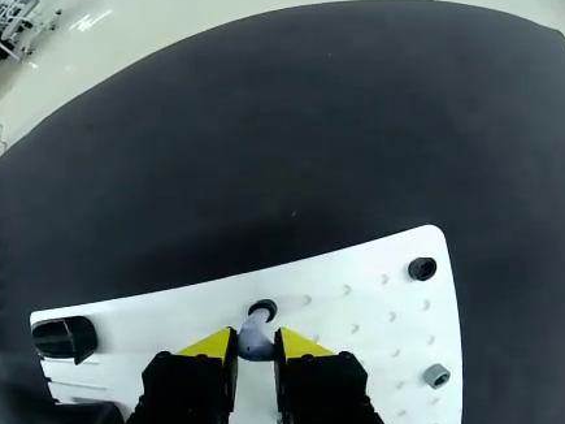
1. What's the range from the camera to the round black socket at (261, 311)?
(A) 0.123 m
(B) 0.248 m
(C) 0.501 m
A
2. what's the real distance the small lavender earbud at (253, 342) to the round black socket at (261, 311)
0.022 m
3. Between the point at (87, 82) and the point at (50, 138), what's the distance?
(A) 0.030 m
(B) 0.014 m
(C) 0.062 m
C
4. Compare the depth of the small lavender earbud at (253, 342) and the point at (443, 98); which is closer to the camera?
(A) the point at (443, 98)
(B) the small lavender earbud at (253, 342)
B
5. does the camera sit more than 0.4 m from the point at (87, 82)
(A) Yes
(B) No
B
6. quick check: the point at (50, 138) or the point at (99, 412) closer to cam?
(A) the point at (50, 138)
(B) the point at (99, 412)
B
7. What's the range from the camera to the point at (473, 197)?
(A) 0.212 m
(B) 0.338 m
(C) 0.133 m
C
